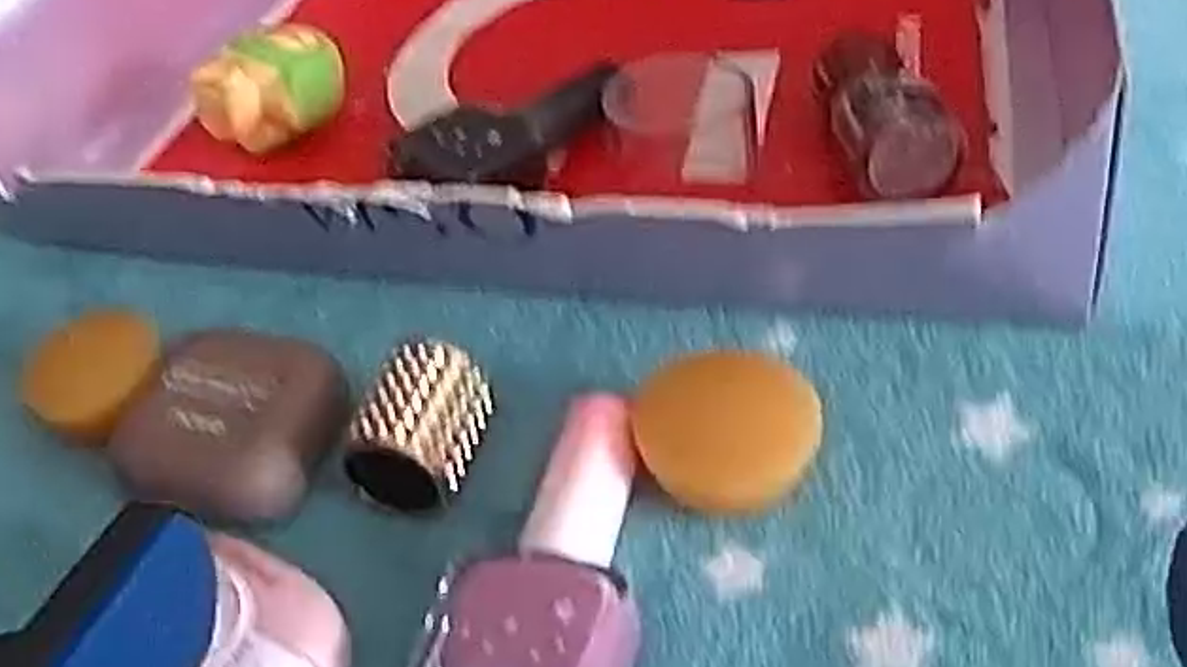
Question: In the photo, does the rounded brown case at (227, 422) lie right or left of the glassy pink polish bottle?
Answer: left

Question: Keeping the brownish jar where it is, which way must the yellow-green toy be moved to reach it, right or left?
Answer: right

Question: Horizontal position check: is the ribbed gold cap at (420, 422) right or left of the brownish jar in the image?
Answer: left

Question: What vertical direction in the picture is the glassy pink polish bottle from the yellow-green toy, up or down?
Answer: down

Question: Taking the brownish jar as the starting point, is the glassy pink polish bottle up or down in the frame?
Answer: down

